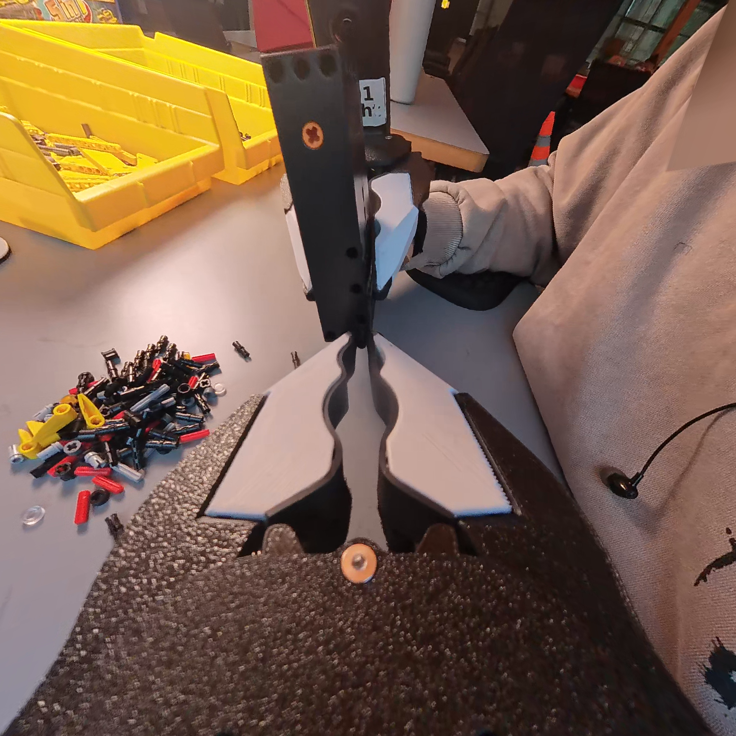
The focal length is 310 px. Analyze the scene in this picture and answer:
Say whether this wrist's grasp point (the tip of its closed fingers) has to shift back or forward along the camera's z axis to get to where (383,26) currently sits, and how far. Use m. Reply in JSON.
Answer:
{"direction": "forward", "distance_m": 0.020}

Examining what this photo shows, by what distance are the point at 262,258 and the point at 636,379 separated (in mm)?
337

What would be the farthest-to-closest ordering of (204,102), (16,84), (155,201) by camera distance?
1. (16,84)
2. (204,102)
3. (155,201)

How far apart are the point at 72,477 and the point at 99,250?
0.750 ft

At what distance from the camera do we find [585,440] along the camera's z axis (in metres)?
0.211

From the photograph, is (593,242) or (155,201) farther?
(155,201)

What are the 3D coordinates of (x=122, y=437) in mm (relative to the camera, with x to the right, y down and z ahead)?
(-144, 41, 181)

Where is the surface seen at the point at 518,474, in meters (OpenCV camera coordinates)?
(0.035, 0.025, 0.072)

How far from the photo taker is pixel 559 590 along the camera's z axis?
0.172 feet

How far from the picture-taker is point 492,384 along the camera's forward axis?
27.7cm

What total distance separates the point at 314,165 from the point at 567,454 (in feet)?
0.786

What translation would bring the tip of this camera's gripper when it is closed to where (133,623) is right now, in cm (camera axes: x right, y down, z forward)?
(-3.7, 5.4, -10.5)

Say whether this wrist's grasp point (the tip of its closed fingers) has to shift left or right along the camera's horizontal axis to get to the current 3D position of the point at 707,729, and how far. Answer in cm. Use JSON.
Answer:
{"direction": "right", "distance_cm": 4.4}

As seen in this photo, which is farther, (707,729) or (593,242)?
(593,242)

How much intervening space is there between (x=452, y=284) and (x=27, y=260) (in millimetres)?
395

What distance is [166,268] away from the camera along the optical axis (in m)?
0.291

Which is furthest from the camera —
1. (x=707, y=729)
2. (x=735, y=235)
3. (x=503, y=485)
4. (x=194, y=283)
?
(x=194, y=283)

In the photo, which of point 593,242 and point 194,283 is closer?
point 593,242

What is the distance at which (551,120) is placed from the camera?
6.031ft

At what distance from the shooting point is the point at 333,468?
73mm

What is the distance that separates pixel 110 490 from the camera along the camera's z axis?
16.4 cm

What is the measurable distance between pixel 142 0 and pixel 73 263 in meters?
0.626

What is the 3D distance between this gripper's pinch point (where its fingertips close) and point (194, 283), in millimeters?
218

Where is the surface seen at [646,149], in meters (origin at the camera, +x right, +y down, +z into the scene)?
(0.223, -0.175, 0.247)

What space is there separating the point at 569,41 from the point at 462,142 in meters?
0.599

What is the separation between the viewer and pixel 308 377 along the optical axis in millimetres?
105

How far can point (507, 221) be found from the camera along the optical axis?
1.094 ft
